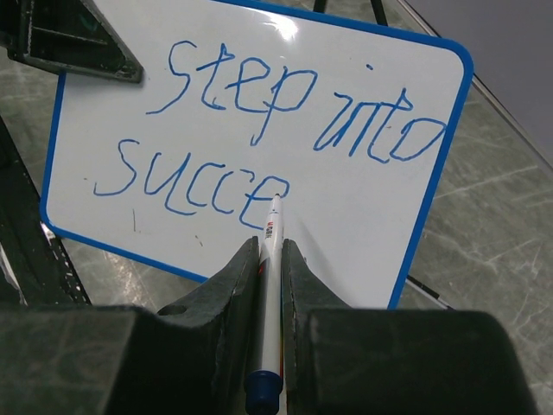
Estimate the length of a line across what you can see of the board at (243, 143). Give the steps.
Actual span ≈ 29.6 cm
Edge pixels: (55, 107), (437, 182)
Span in the image = √((437 - 55)² + (182 - 107)²) = 389 px
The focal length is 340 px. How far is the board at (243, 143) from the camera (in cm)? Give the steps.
Distance = focal length · actual span / span in the image = 340 · 29.6 / 389 = 25.9 cm
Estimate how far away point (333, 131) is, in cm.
24.1
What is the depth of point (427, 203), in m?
0.234
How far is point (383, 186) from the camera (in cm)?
23.8
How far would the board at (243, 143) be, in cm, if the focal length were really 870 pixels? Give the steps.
Distance = focal length · actual span / span in the image = 870 · 29.6 / 389 = 66.2 cm
